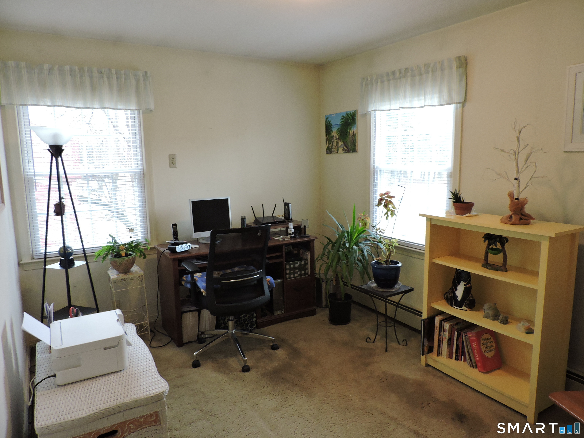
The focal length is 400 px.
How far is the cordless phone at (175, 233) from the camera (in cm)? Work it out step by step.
Opposite edges: (174, 223), (175, 241)
Actual size across the line of sight: about 16.0 cm
Apparent size = sqrt((175 - 174)^2 + (241 - 223)^2) = 18 px
Depth = focal length * actual size / apparent size = 400 * 16.0 / 18 = 355.6 cm
